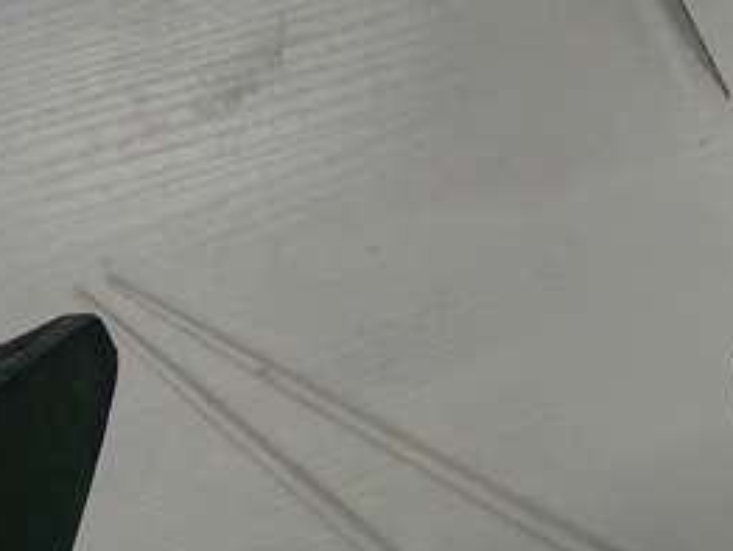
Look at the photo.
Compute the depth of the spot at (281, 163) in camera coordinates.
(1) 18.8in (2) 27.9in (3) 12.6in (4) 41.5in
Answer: (3) 12.6in
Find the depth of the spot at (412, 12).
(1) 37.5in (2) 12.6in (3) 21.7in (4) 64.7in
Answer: (2) 12.6in
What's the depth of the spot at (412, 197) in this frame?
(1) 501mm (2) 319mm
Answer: (2) 319mm
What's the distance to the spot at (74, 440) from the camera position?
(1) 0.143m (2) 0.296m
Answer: (1) 0.143m
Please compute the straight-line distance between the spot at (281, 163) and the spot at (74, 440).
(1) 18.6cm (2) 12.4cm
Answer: (1) 18.6cm
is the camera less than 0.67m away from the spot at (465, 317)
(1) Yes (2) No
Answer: (1) Yes
